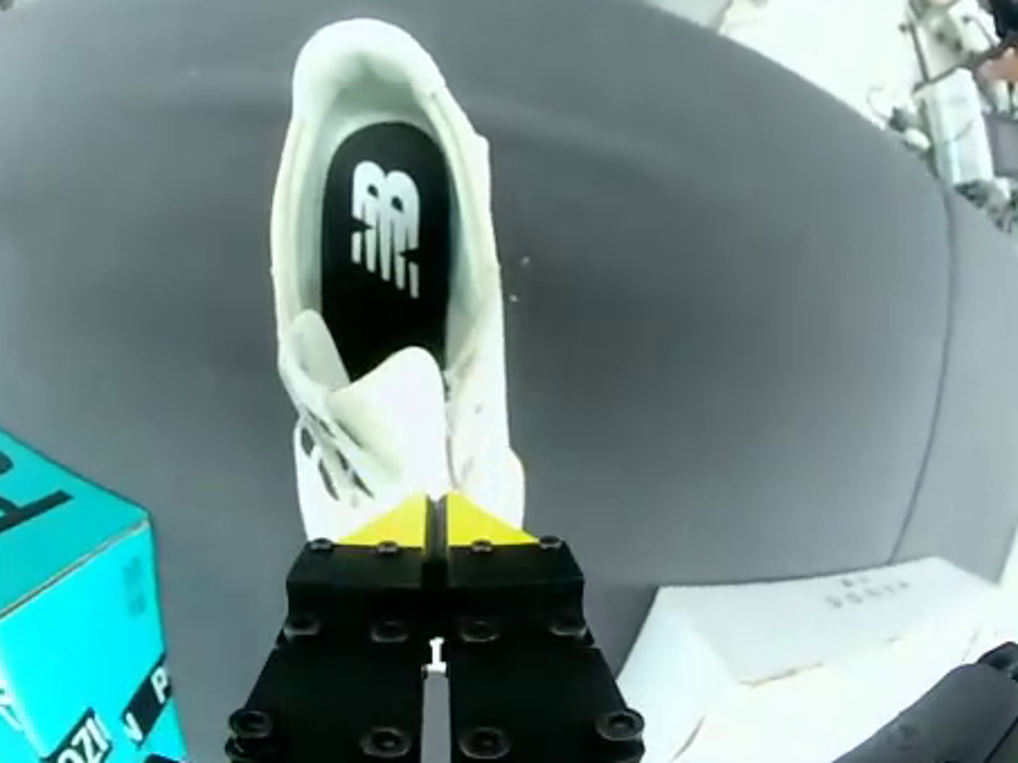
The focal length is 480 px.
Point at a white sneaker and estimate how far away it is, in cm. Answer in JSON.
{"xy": [381, 232], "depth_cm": 20.6}
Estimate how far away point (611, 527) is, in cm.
24.1
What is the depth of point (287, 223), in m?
0.169
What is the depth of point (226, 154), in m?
0.250
